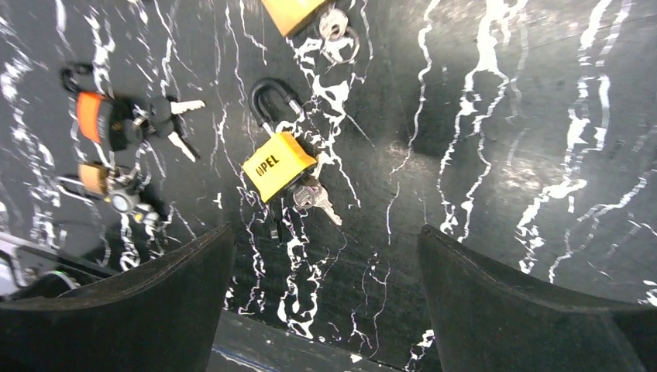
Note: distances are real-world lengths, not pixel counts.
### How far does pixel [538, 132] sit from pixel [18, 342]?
0.247 meters

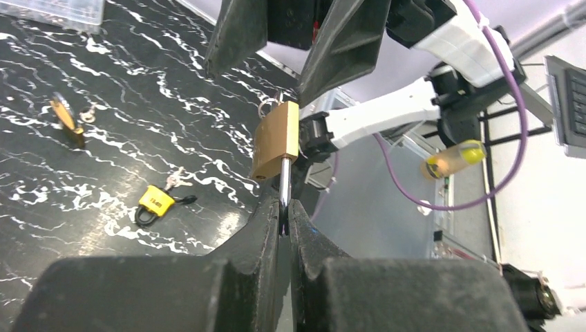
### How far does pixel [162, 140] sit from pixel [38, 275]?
0.279 meters

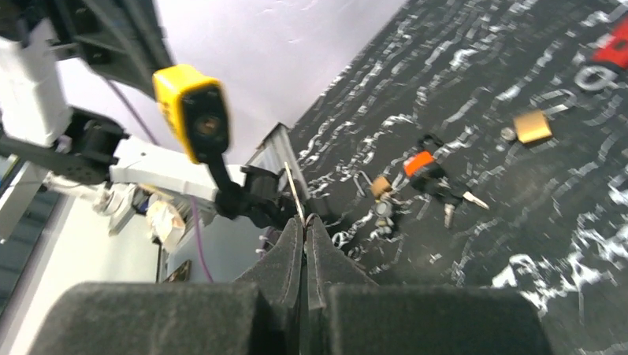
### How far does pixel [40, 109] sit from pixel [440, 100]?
0.548 meters

